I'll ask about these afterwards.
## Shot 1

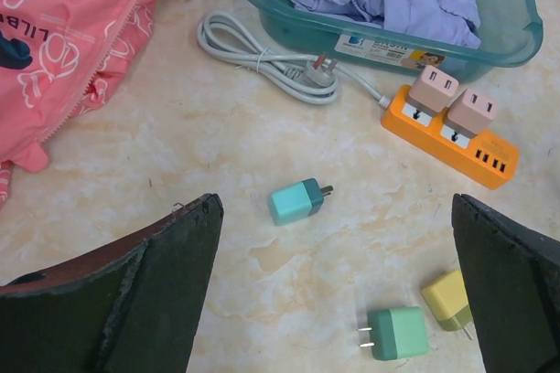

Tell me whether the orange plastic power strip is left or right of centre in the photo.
right
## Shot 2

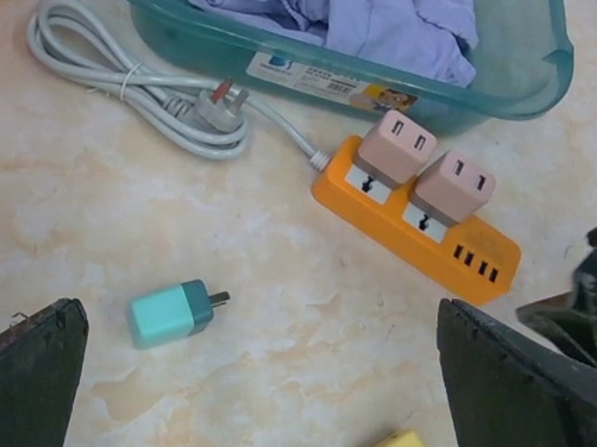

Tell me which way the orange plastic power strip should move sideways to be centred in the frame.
left
